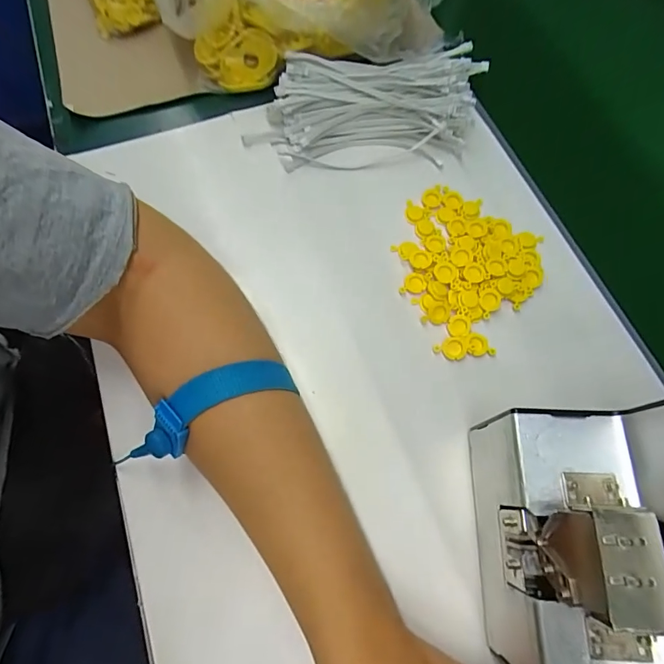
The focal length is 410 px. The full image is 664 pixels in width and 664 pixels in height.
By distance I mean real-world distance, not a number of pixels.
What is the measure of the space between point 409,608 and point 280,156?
0.35 meters

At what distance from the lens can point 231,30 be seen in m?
0.34

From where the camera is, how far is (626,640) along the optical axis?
17.3 cm

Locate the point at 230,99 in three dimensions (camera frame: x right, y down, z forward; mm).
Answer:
(-96, -219, 381)

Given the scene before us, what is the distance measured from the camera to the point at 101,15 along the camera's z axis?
0.40m

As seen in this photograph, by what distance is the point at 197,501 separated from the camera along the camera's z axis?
261mm

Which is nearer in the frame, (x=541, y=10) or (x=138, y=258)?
(x=138, y=258)

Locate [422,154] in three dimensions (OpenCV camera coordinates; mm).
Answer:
(80, -158, 361)

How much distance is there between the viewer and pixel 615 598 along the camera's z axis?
0.528ft

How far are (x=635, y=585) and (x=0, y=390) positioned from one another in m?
0.46

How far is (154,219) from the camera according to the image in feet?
0.81

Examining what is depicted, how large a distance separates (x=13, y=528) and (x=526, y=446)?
377mm

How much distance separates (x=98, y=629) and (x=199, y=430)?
27.0 cm

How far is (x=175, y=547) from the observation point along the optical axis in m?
0.25

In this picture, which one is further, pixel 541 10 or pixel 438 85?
pixel 541 10

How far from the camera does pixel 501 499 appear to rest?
0.22 meters

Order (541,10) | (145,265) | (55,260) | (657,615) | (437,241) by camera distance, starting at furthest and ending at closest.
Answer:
(541,10) → (437,241) → (145,265) → (55,260) → (657,615)

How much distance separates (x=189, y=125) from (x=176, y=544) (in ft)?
1.14

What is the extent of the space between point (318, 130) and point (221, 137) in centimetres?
9.2

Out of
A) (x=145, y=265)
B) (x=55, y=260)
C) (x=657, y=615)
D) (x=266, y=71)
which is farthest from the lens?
(x=266, y=71)

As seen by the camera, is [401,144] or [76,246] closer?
[76,246]

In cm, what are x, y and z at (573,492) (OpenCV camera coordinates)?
(11.6, 7.7, 19.5)

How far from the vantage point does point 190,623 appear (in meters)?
0.24
